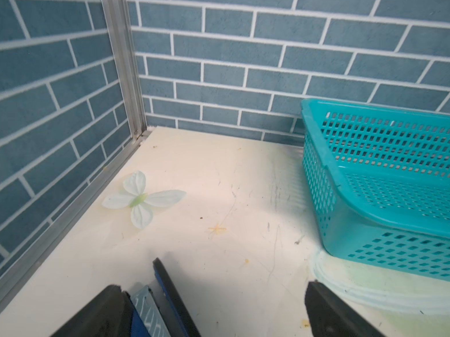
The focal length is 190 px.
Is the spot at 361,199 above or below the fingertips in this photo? above
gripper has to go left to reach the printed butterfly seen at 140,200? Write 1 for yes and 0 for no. 1
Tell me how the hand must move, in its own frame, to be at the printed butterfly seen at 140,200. left: 4.3 inches, down: 2.8 inches and forward: 7.1 inches
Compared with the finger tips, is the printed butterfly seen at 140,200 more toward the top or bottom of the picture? top
